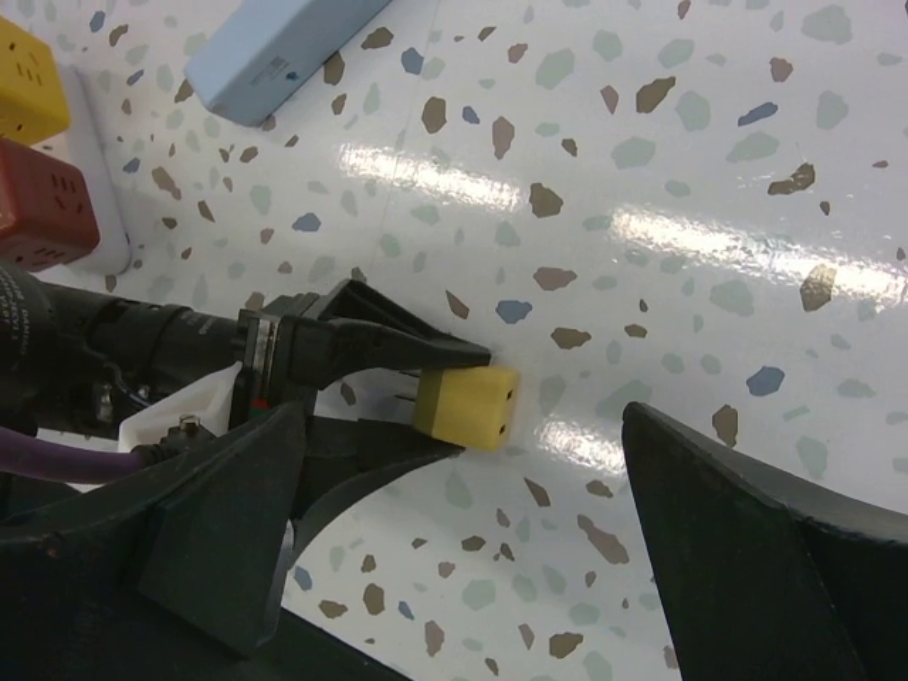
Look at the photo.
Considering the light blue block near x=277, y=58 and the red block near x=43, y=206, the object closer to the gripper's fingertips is the light blue block.
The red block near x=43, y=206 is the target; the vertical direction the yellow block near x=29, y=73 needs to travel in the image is down.
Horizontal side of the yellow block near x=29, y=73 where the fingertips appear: right
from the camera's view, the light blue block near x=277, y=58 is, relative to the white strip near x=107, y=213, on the right.
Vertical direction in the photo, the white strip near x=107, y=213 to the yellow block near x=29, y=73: up.
